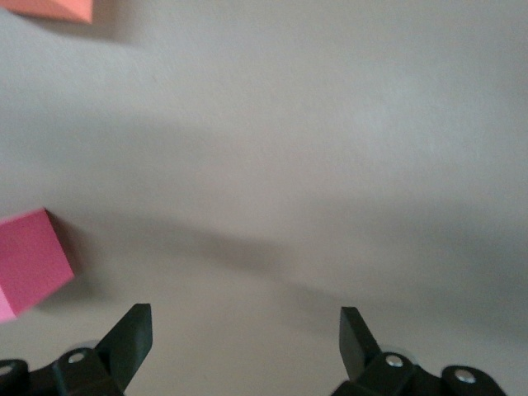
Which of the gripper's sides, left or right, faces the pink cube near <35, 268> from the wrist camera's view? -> left
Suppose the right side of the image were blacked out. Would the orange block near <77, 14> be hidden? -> no
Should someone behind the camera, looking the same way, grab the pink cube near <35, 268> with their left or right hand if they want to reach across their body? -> right
